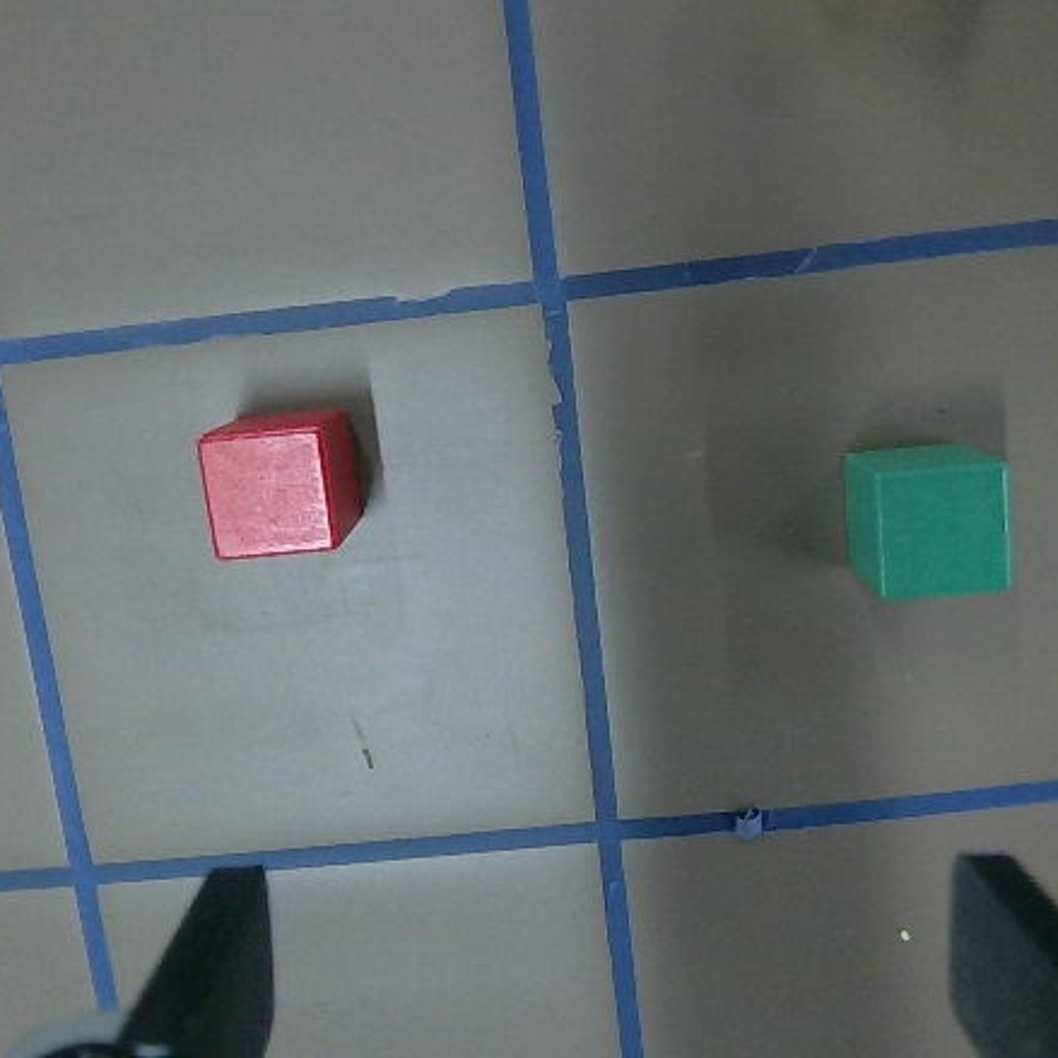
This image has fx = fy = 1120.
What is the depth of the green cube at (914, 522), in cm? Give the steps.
Physical size ≈ 6.2 cm
Edge pixels: (847, 525), (1008, 519)
Apparent size = √((1008 - 847)² + (525 - 519)²) = 161 px
Distance = focal length × physical size / apparent size = 1120 × 6.2 / 161 = 43.1 cm
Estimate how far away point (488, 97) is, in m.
0.442
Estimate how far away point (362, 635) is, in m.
0.484
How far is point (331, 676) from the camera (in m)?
0.487
